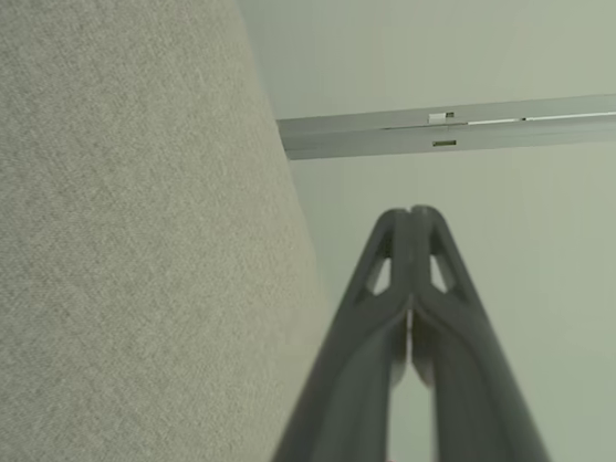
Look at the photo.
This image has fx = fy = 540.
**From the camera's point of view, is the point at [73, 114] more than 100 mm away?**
Yes

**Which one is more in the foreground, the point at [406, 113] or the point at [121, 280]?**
It's the point at [121, 280].

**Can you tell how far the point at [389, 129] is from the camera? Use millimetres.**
It's about 759 mm away.

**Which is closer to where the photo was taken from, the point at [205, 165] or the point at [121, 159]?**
The point at [121, 159] is closer.

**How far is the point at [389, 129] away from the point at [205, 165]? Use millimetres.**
Close to 501 mm.

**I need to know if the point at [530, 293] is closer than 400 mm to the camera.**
No

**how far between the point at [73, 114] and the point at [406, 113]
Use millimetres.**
roughly 589 mm

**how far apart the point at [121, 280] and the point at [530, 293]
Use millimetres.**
About 759 mm.

